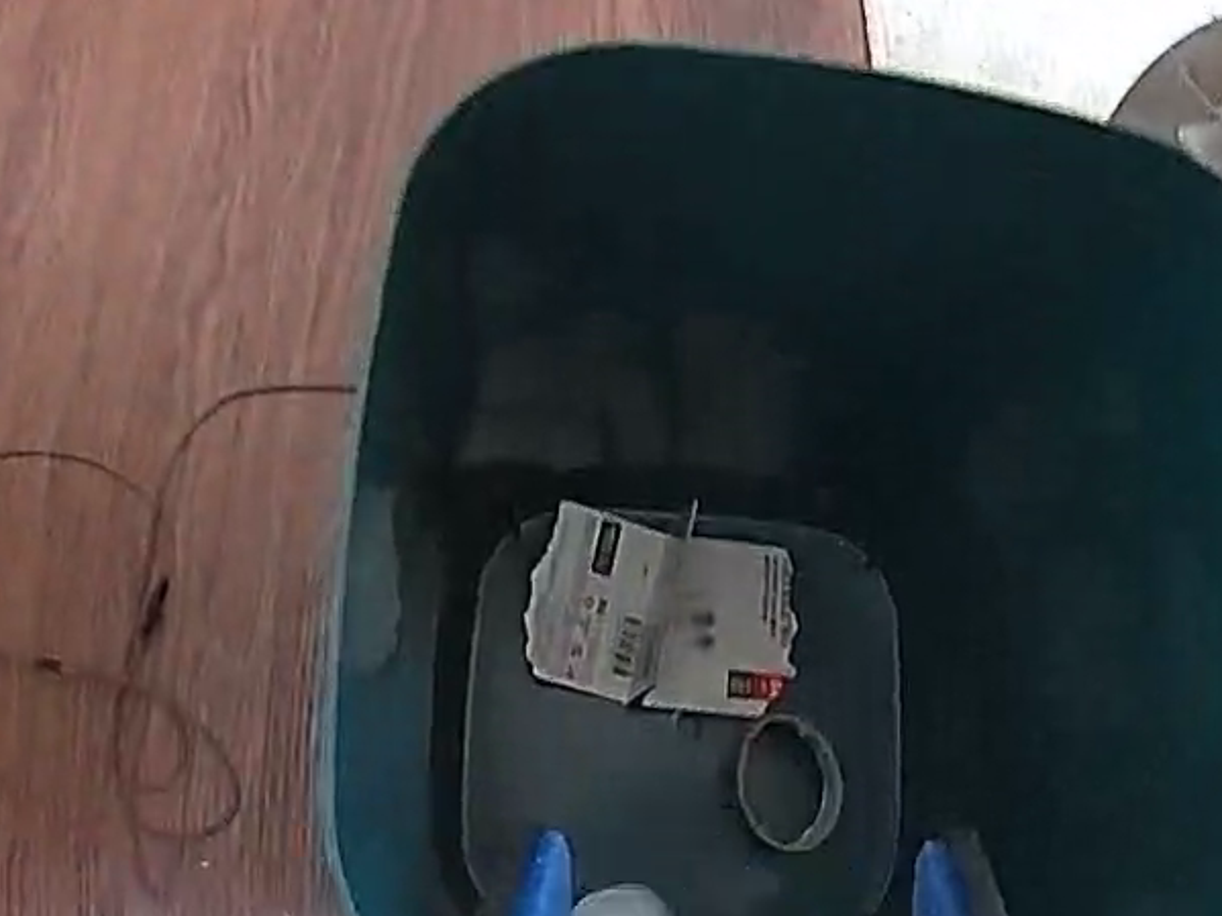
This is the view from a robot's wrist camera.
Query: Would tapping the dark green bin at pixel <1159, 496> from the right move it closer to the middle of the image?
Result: yes
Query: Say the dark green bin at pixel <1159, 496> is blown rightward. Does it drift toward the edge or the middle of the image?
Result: the edge
